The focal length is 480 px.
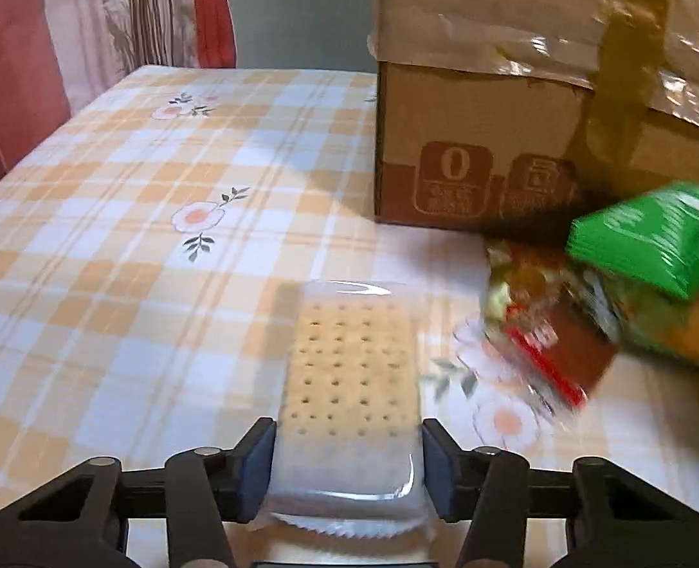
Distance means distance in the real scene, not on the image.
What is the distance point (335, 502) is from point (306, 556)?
0.029 meters

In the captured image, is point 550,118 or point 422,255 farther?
point 422,255

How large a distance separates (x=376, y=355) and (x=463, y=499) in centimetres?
6.7

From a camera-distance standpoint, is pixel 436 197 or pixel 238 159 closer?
pixel 436 197

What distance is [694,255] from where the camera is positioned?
0.449ft

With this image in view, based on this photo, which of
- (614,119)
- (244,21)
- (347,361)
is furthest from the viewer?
(244,21)

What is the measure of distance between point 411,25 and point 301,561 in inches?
8.04

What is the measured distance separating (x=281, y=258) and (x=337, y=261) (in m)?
0.028

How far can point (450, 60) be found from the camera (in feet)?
0.615

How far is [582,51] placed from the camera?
0.174m

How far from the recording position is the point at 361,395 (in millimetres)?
146

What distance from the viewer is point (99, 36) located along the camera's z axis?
0.449 m

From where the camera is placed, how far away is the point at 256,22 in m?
1.005

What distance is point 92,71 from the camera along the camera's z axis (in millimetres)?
458

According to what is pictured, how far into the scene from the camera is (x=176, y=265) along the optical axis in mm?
234

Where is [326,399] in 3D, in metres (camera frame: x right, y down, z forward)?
(-0.007, 0.035, 0.145)

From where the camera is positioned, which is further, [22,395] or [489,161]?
[489,161]

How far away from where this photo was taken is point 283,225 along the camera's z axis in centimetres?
25.7

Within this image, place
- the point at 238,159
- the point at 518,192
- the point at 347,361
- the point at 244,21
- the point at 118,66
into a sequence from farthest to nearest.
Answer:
the point at 244,21, the point at 118,66, the point at 238,159, the point at 518,192, the point at 347,361

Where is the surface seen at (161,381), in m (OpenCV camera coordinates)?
(-0.077, 0.039, 0.183)

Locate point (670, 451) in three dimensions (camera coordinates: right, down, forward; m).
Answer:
(0.132, 0.066, 0.156)

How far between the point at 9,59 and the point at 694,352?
1.774 ft

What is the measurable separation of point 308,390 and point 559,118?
16.4 cm
